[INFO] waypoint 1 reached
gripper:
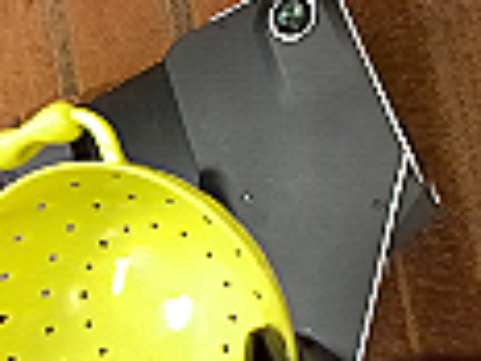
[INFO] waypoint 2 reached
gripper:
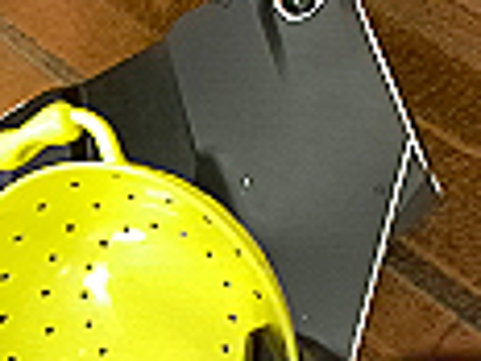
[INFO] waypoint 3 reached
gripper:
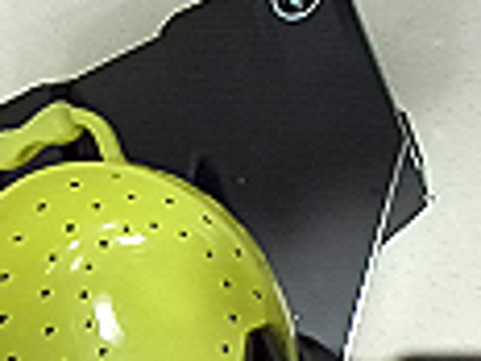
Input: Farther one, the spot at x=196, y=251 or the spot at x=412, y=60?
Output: spot at x=412, y=60
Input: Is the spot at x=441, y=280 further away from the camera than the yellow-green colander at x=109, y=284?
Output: yes
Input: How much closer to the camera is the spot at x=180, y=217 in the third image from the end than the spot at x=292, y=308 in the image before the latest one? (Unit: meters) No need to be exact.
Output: 0.25
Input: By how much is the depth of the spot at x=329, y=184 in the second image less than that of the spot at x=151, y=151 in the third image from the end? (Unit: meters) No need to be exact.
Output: 0.08
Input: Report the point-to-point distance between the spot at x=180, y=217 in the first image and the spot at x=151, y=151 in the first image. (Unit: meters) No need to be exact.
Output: 0.36
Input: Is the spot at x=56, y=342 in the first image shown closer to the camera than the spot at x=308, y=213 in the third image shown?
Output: yes
